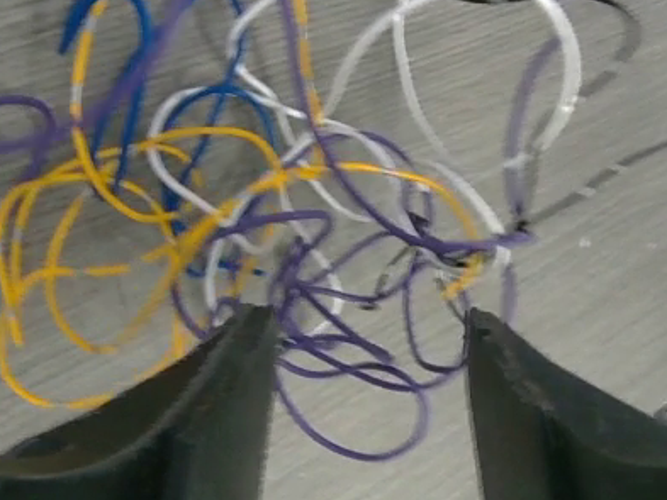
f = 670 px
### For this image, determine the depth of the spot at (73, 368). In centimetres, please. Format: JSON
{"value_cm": 17.9}

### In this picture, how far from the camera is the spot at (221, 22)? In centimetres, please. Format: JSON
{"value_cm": 17.0}

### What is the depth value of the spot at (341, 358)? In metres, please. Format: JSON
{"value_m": 0.224}

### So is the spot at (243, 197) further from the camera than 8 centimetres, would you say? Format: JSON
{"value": true}

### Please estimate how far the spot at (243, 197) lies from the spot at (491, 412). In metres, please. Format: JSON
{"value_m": 0.100}

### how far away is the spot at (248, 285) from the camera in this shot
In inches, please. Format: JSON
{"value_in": 7.7}

